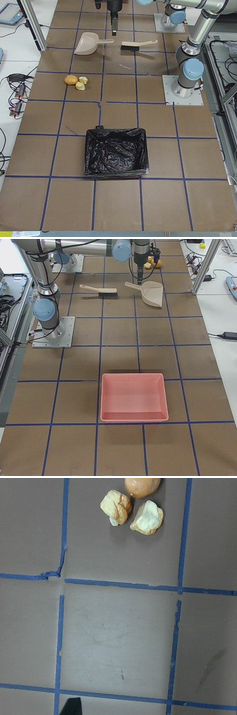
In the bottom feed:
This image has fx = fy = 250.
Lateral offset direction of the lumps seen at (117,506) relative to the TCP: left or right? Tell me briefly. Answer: From what I can see, left.
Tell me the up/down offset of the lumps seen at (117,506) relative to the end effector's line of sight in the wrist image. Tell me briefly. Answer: That's 0.210 m up, gripper frame.
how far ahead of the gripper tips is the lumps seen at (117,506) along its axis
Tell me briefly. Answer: The lumps seen at (117,506) is 0.326 m ahead.
